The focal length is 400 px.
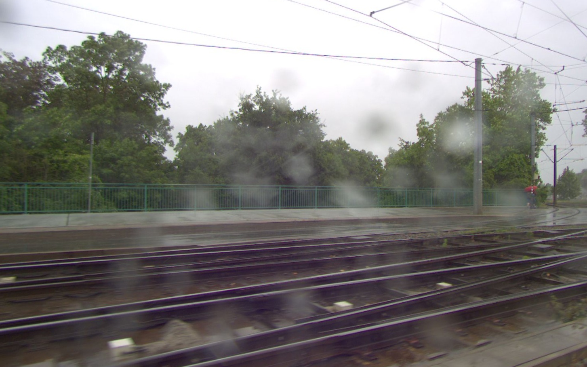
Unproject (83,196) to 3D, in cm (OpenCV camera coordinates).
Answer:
(-1136, 69, 2142)

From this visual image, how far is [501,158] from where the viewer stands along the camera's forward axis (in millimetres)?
37966

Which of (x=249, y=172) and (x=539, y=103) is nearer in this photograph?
(x=539, y=103)

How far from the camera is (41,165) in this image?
2473cm

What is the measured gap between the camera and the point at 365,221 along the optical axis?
55.5 feet

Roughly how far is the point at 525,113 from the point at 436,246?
3661 cm

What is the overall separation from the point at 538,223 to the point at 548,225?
0.36 metres

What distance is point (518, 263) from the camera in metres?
7.46

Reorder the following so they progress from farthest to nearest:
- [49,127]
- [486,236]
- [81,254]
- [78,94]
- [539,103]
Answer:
[539,103], [78,94], [49,127], [486,236], [81,254]

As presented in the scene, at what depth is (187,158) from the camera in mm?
44905

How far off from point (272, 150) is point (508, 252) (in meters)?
41.7

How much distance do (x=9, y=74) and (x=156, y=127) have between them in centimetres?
1110

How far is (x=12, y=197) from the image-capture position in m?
20.1

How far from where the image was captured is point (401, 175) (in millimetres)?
29105

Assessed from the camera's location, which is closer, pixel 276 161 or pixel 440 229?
pixel 440 229

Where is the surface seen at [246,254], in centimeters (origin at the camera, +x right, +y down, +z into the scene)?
(-97, 138, 810)

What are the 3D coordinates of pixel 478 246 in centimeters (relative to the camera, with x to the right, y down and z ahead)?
(445, 146, 959)

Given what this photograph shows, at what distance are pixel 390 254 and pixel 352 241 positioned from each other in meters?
1.41

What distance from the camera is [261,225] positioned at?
14257mm

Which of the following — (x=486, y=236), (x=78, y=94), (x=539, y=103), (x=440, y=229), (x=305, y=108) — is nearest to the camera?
(x=486, y=236)

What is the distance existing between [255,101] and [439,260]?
42.7 metres

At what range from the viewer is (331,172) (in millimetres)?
55127

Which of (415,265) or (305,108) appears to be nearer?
(415,265)
